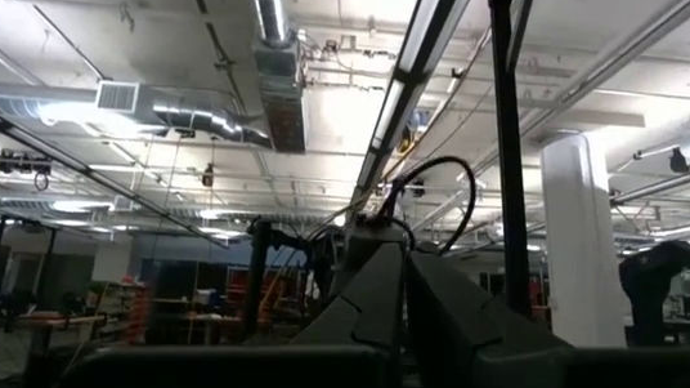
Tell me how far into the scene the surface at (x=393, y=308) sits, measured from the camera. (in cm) 7.0cm from the camera.
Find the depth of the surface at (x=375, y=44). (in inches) I'd estimate 103.7in.
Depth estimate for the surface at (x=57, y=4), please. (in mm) Roughly 2516mm from the viewpoint.
